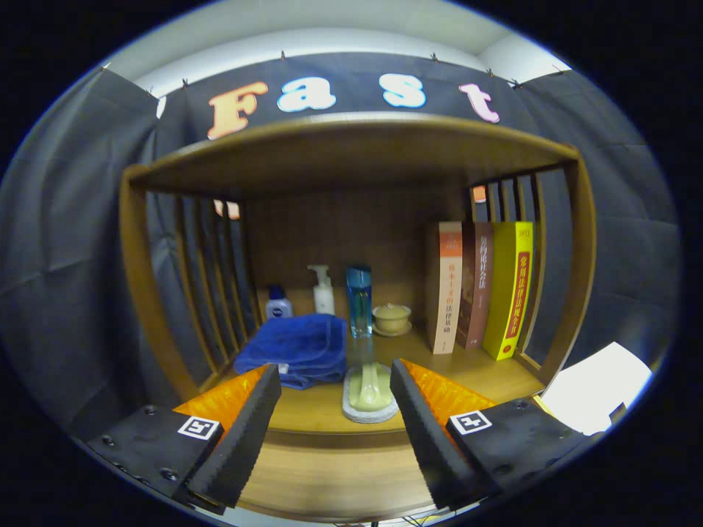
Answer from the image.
The scene depth at the lidded cup seen at column 392, row 318 is 54.5 centimetres.
In the comparison between the white pump bottle seen at column 324, row 290 and point column 493, row 386, the closer to the camera is point column 493, row 386.
The distance separating the small blue-capped bottle seen at column 279, row 301 and the wooden countertop seen at column 324, row 413 is roughly 36.1 centimetres.
